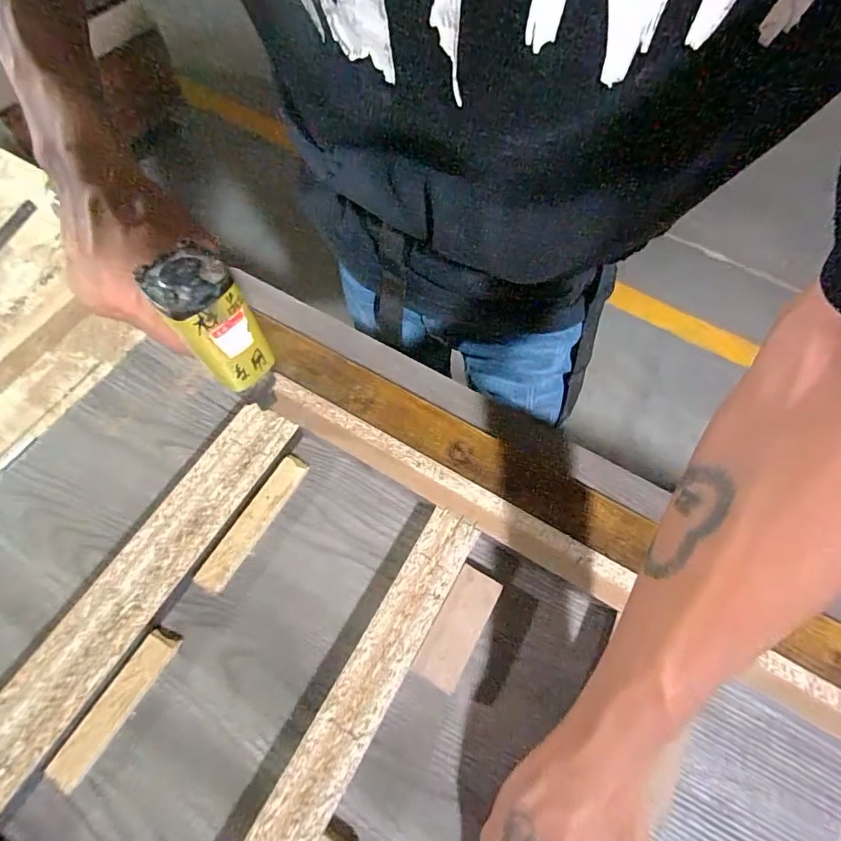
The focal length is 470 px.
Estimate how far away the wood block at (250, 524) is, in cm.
35.9
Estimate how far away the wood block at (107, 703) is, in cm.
30.6
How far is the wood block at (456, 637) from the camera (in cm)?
33.1
